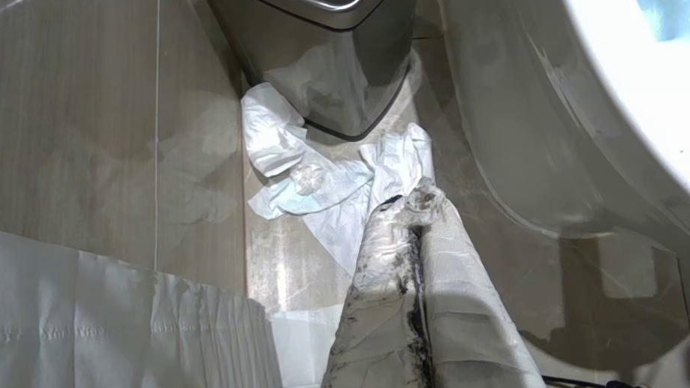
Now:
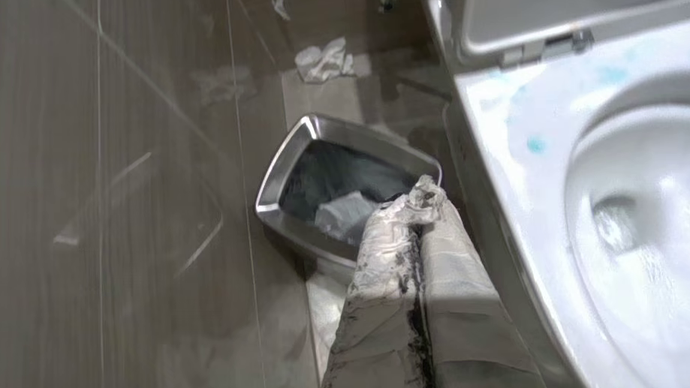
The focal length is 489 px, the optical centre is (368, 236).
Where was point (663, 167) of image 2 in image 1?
out of view
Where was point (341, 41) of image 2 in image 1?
out of view
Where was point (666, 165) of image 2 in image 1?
out of view
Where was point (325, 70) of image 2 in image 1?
out of view
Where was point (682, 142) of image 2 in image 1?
out of view
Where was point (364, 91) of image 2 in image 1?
out of view
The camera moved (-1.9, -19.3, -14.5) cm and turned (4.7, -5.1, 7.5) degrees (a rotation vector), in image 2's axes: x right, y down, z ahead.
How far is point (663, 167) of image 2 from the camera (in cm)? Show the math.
In image 1: out of view, so can't triangulate
Depth ≈ 42.3 cm
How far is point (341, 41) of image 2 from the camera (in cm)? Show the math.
In image 1: out of view, so can't triangulate
Depth ≈ 99.9 cm
